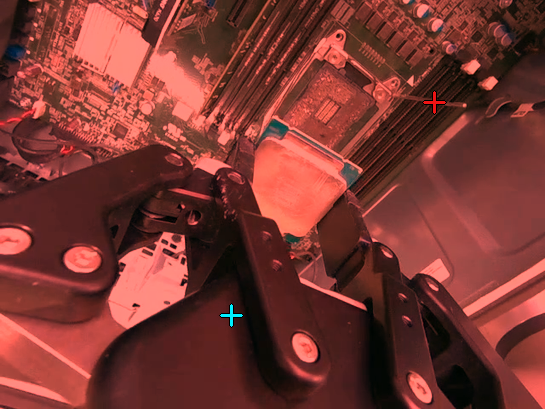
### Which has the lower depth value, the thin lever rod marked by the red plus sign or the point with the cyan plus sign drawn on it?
the point with the cyan plus sign drawn on it

